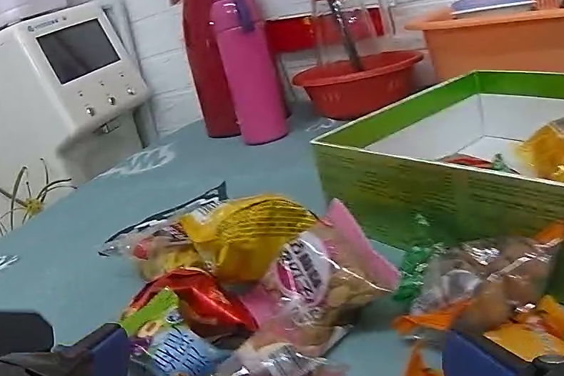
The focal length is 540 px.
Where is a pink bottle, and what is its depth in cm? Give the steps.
Location: (251, 74)
Edge pixels: (225, 74), (273, 61)
Size in pixels = sqrt((273 - 225)^2 + (74 - 61)^2) = 50 px
Physical size ≈ 6.4 cm
Distance from the camera = focal length * physical size / size in pixels = 540 * 6.4 / 50 = 69.1 cm
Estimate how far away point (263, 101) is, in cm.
67.5
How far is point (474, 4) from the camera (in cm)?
57.4
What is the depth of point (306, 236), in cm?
28.2
